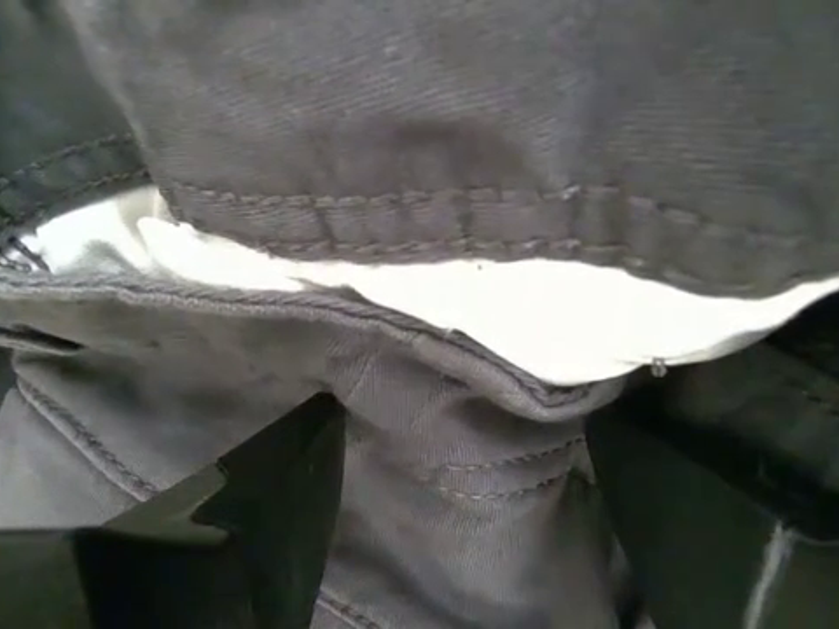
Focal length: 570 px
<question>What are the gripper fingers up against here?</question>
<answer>They're right up against rumpled grey fabric, with a bright white area showing through a gap in it.</answer>
<question>How big a vertical shift, in the gripper frame, aims the gripper at the point @ <429, 158>? Give it in mm. Just the number. Use signs: + is up.</question>
<answer>50</answer>
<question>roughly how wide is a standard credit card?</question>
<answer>About 85.6 mm along its long side.</answer>
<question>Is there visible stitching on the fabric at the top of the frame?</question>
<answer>Yes, rows of stitching run along its lower edge.</answer>
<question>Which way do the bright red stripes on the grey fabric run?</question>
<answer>There aren't any red stripes, the grey fabric is plain.</answer>
